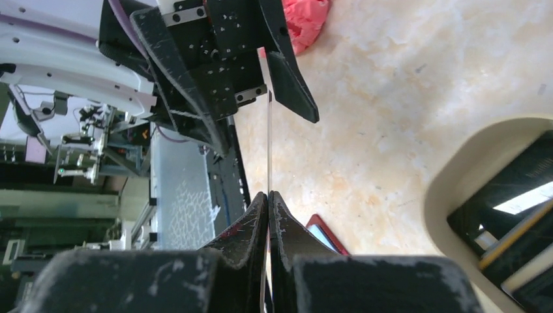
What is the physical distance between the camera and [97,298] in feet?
0.10

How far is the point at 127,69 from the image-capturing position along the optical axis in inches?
15.40

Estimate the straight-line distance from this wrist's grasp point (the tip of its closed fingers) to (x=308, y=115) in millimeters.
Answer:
91

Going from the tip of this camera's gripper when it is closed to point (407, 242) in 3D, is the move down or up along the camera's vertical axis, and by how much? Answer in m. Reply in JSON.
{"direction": "down", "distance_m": 0.052}

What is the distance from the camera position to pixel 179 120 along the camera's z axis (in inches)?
9.48

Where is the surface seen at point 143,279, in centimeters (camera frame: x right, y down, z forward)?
(-1.5, 1.4, 3.2)

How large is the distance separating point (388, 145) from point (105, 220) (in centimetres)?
605.5

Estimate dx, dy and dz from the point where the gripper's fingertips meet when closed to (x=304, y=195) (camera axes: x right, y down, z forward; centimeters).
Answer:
(3.9, 2.7, 21.2)

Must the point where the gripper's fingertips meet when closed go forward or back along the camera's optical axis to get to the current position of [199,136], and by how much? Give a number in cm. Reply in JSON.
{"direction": "forward", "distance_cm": 8.6}

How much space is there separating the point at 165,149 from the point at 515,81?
0.90 meters

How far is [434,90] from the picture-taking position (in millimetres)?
242

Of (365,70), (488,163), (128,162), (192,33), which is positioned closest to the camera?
(488,163)

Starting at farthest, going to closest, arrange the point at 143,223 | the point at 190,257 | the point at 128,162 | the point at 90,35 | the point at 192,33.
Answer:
the point at 128,162
the point at 143,223
the point at 90,35
the point at 192,33
the point at 190,257

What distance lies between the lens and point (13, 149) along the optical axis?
12.534ft

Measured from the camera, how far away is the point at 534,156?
172mm

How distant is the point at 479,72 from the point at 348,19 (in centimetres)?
17.2

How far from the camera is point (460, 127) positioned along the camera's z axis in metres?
0.22

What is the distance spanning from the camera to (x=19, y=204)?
14.802 ft

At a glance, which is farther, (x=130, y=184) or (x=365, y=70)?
(x=130, y=184)

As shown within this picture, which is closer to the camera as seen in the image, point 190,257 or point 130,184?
point 190,257

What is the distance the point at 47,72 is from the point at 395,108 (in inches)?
17.88

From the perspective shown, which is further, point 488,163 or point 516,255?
point 488,163

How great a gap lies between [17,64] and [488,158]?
52.0cm

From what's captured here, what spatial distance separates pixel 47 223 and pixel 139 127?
2958mm

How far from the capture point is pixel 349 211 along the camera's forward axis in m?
0.30

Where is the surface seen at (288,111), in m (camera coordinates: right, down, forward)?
(0.017, -0.068, 0.413)

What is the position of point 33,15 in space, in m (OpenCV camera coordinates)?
(-0.268, -0.157, 0.307)
